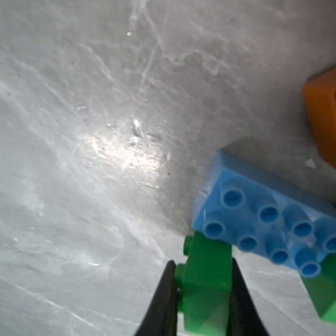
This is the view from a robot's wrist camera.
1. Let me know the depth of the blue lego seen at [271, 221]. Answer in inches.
Roughly 2.8 inches.
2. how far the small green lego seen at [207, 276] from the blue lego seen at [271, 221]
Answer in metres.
Roughly 0.033 metres.
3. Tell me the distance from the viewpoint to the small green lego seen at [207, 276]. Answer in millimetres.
Roughly 73 millimetres.
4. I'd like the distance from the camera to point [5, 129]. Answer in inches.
Roughly 4.0 inches.
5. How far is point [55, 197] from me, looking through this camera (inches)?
Roughly 4.5 inches.
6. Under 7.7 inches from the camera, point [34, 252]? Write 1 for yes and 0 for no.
1
